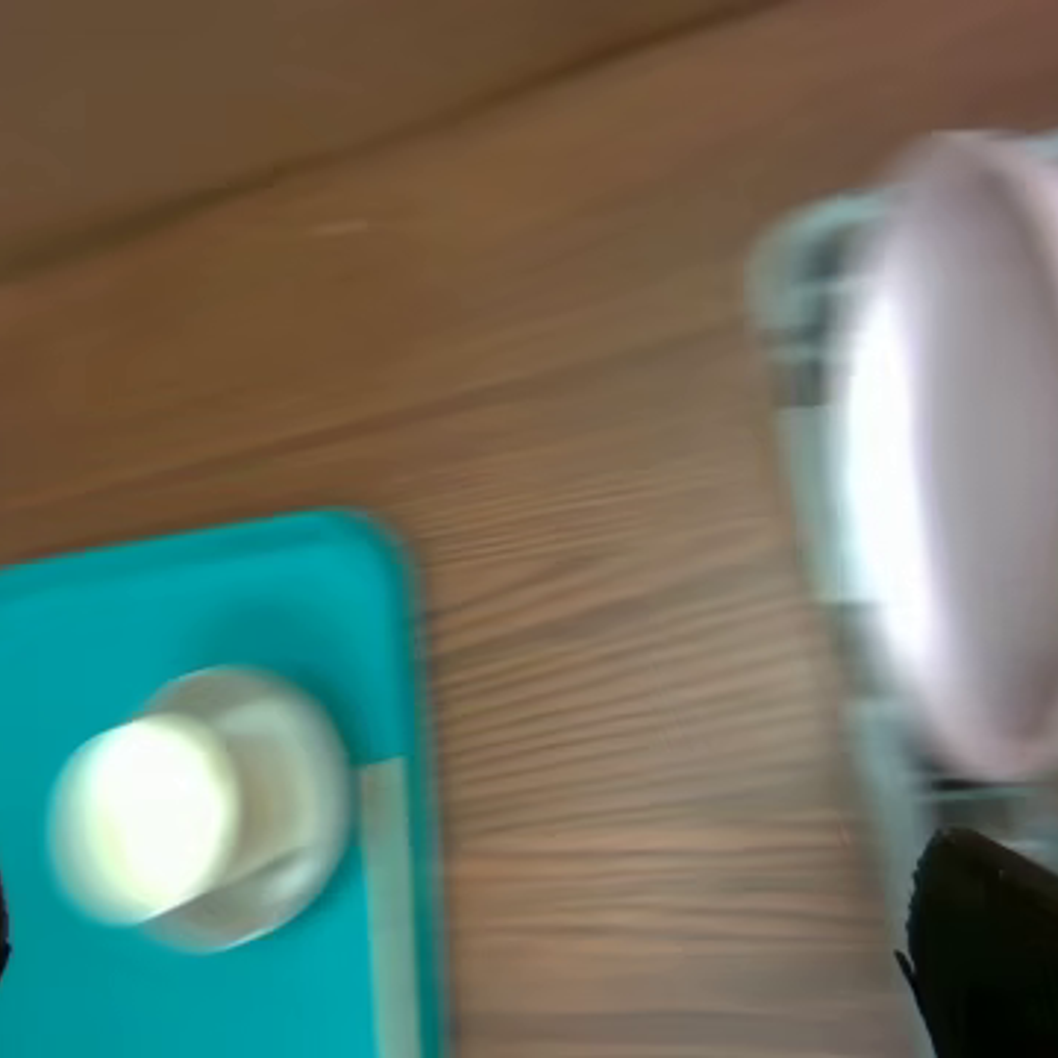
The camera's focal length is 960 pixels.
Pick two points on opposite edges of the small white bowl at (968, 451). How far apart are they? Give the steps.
True size ≈ 16.0 cm
Opposite edges: (1009, 143), (1032, 775)
Size in pixels = √((1032 - 1009)² + (775 - 143)²) = 632 px
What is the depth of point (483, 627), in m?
0.447
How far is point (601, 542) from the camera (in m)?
0.433
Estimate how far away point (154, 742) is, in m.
0.397
